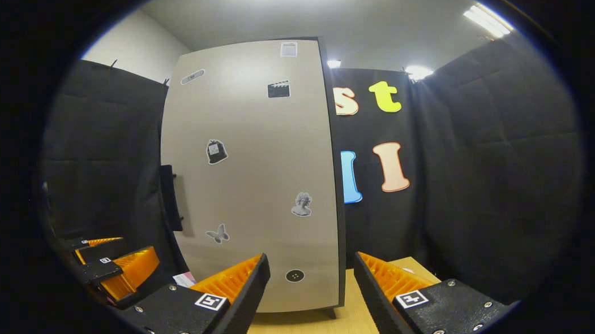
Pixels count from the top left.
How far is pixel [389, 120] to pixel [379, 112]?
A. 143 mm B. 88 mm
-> B.
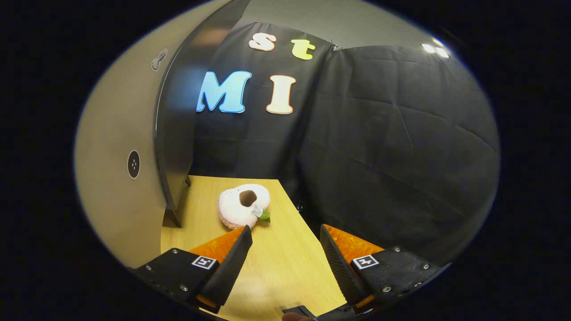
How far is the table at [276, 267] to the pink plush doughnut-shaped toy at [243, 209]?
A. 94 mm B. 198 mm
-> B.
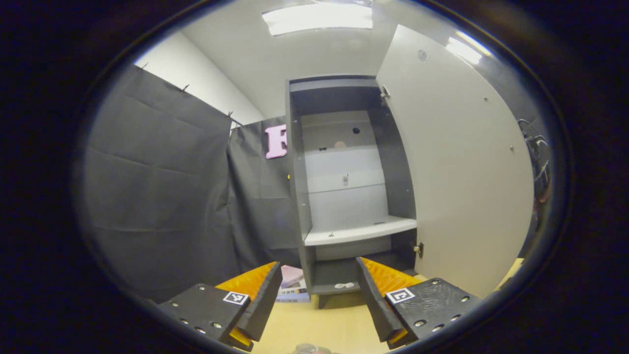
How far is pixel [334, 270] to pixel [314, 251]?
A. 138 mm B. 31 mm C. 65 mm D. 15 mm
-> A.
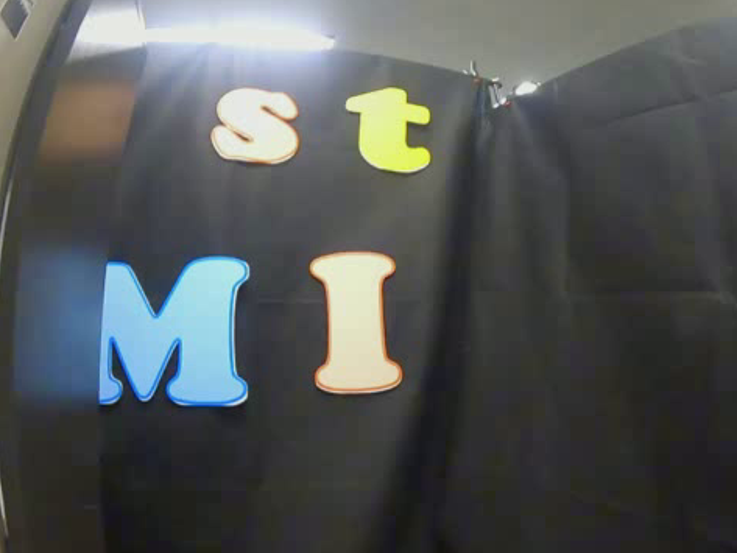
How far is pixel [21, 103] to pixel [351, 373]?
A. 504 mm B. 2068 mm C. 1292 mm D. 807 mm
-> D.
